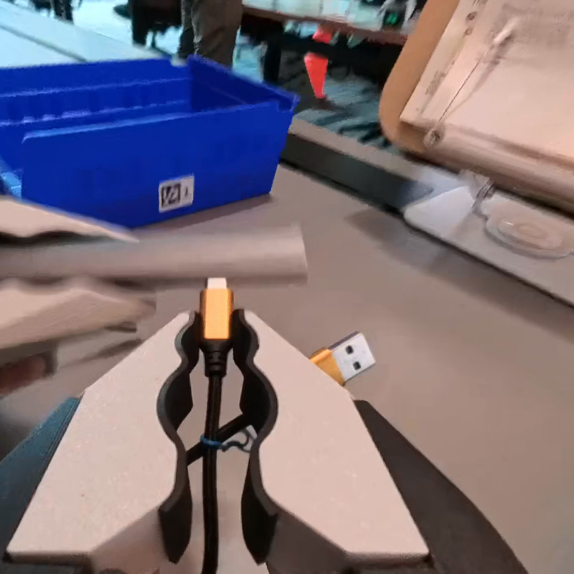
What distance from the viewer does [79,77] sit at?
49.7 centimetres

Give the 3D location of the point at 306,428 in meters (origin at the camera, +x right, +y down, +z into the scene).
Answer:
(0.004, 0.030, 0.084)

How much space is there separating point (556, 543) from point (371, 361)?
170 mm

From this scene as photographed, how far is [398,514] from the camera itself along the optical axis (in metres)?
0.07

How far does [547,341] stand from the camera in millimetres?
376

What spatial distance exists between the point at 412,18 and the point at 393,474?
2255 mm

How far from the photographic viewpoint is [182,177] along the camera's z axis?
0.42m

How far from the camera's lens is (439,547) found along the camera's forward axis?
2.50 inches

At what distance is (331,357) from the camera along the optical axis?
0.562 ft

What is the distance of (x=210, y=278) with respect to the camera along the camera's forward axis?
148 mm

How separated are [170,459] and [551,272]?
478mm

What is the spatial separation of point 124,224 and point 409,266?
28.2 centimetres

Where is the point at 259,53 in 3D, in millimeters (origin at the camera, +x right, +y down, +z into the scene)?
(-189, -1296, 2639)

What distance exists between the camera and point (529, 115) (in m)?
0.39

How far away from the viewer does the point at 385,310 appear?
374mm

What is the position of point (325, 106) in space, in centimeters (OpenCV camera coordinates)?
(25.4, -138.0, 369.5)
